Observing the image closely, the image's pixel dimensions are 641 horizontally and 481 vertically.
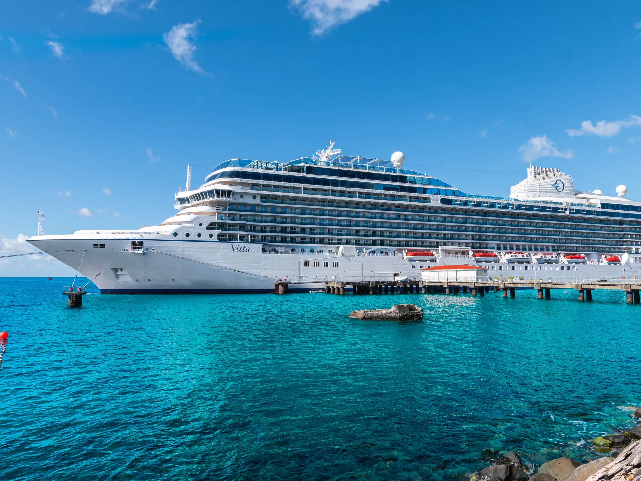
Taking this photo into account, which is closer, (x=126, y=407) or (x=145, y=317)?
(x=126, y=407)

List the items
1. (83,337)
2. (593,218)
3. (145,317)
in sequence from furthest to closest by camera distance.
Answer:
(593,218)
(145,317)
(83,337)

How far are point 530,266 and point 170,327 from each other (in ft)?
186

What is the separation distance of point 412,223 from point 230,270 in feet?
91.4

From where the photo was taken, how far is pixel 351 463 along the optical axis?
29.2 feet

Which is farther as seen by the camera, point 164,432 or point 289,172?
point 289,172

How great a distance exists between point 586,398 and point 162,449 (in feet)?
42.1

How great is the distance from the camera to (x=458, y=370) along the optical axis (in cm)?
1600

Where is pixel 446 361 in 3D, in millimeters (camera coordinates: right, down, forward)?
(5674, 5383, 17594)

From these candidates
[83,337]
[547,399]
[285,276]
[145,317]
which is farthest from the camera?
[285,276]

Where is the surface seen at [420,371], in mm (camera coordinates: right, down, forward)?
(4054, 5259, 15861)

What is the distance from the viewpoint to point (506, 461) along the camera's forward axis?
8.63 metres

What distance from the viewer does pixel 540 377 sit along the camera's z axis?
15.0 metres

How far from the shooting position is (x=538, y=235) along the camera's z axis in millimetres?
66327

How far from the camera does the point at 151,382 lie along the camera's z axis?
50.4 feet

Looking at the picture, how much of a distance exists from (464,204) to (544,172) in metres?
23.1

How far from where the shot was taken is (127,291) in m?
46.9

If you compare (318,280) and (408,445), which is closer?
(408,445)

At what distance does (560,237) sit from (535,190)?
10.7 metres

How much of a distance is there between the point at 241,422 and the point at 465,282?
162ft

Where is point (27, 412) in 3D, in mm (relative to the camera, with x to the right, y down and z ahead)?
(-8685, 5137, 12648)

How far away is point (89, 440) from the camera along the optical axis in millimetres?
10479

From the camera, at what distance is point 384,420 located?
36.4 feet
